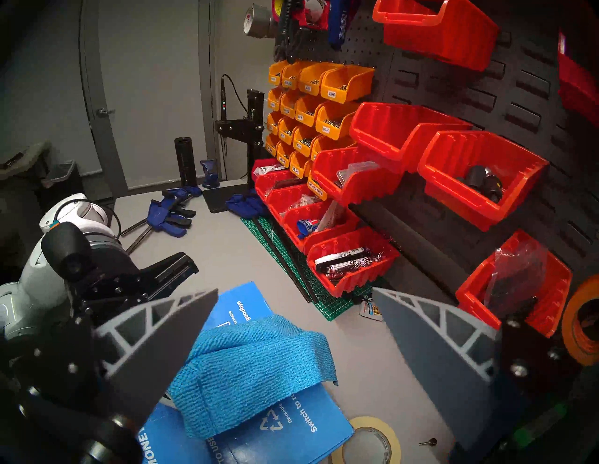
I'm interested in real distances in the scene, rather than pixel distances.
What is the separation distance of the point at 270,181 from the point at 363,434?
64.6 centimetres

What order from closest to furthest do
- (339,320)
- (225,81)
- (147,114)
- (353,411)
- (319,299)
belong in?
(353,411) → (339,320) → (319,299) → (225,81) → (147,114)

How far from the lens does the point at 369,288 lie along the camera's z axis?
565mm

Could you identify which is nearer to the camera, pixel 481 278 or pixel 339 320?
pixel 481 278

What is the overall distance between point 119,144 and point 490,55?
2.544 meters

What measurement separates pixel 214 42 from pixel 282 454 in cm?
244.4

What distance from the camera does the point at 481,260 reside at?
33.4 cm

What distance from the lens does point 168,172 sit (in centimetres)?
224.1

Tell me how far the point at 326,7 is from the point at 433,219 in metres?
0.517

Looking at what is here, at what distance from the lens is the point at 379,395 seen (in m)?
0.380

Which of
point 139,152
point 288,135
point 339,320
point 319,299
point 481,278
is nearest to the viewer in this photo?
point 481,278

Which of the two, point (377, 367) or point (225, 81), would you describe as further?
point (225, 81)

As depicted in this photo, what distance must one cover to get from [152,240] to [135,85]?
1.852m

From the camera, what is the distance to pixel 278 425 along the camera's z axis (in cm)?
15.8

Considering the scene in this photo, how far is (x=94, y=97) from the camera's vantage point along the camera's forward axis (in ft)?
4.946

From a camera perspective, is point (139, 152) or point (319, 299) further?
point (139, 152)

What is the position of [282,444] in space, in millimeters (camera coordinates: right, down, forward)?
(-10, 161, 147)

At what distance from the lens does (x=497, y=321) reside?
0.197 metres

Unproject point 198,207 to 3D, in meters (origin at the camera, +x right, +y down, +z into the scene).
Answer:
(-0.342, -0.079, 0.786)

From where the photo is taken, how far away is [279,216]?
59.0cm

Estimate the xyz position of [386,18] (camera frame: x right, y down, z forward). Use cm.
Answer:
(10.7, -24.9, 22.0)

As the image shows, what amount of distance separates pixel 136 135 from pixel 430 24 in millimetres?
2424

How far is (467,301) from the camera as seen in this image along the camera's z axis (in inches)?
8.73
